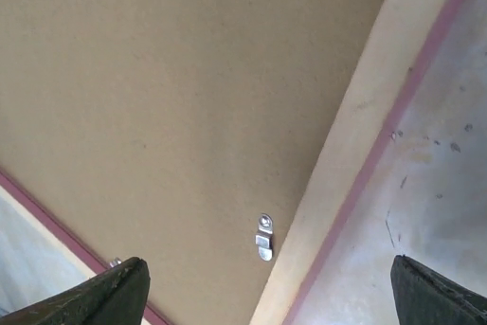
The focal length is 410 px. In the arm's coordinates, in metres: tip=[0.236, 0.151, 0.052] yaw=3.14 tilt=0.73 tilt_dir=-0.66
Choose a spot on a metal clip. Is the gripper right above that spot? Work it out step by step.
Metal clip: at (264, 222)
Spot straight below the gripper: (321, 223)
Error right in the image ≈ -0.031 m
Error up in the image ≈ -0.009 m
Image right, in the arm's axes = (cos(yaw), sin(yaw)) = (cos(3.14), sin(3.14)) = (-1.000, 0.002)
Image up, in the arm's axes = (-sin(yaw), cos(yaw)) = (-0.002, -1.000)
Move = error right * image right + error up * image up = -0.031 * (-1.000, 0.002) + (-0.009) * (-0.002, -1.000) = (0.031, 0.009) m
Goal = tip + move = (0.236, 0.151) + (0.031, 0.009) = (0.267, 0.160) m
Distance to move = sqrt(0.031^2 + 0.009^2) = 0.032 m
Lined up (within 0.02 m)? 0.032 >= 0.02, so no
